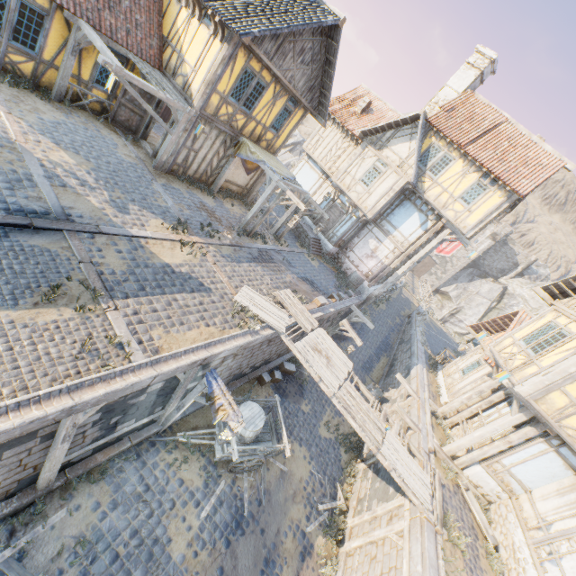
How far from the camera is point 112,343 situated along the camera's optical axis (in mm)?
5766

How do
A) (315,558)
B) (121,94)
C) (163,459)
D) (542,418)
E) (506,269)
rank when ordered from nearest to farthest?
(163,459) < (315,558) < (542,418) < (121,94) < (506,269)

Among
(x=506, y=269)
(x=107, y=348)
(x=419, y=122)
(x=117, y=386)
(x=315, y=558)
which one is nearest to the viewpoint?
(x=117, y=386)

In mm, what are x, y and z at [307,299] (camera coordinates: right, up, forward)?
(870, -506, 12953)

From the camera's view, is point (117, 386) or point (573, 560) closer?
point (117, 386)

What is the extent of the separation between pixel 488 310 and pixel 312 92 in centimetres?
4620

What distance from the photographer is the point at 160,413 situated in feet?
25.8

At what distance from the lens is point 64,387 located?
15.4 feet

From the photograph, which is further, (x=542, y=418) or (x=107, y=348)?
(x=542, y=418)

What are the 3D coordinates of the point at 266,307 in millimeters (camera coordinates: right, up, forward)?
(-756, -691, 10289)

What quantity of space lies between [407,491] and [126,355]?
28.9 ft

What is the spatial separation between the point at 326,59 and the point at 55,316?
14.3m

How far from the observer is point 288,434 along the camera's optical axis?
11648 millimetres

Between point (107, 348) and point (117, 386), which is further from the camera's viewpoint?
point (107, 348)

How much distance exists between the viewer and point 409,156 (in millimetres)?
17219

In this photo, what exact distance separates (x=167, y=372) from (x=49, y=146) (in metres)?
8.05

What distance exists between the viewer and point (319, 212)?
1479 centimetres

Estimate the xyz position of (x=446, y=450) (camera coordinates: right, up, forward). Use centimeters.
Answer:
(639, -654, 1159)

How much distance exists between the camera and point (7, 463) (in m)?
4.79

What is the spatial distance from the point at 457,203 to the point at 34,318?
61.9ft

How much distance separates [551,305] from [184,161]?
17.2m

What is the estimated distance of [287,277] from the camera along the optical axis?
1376cm

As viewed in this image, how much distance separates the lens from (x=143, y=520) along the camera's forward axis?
22.6 ft
